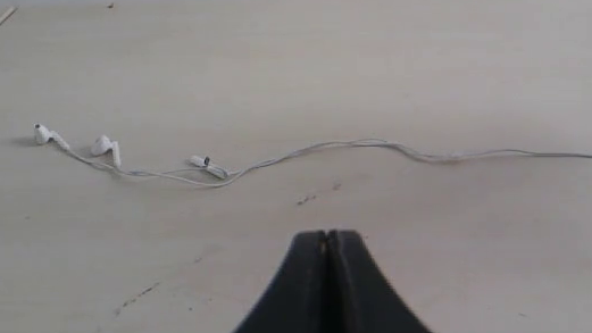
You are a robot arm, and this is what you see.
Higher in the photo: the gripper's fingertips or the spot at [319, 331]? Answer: The gripper's fingertips are higher in the photo.
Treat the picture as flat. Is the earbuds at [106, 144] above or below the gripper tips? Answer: The earbuds at [106, 144] appears above the gripper tips in the picture.
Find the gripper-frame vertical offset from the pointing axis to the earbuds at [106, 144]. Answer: You'd move 10.3 centimetres down.
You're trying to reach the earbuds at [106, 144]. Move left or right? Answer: Hmm, left.
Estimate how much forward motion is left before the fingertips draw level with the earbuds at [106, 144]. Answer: 31.7 centimetres ahead.
